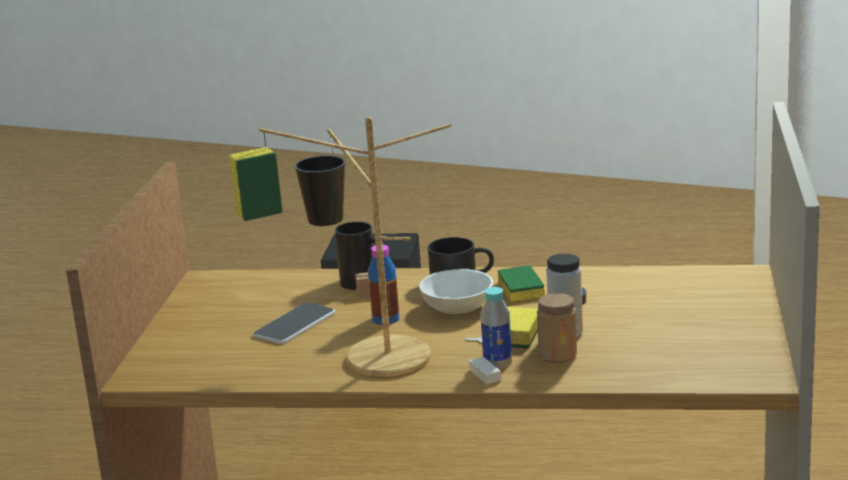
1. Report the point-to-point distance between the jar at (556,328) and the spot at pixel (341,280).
0.55 m
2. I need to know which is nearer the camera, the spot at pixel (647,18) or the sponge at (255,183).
the sponge at (255,183)
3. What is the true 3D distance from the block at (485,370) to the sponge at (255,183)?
0.50 m
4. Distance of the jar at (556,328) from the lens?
2.42 m
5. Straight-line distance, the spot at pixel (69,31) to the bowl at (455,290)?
4.70 m
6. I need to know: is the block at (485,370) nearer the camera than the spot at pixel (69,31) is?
yes
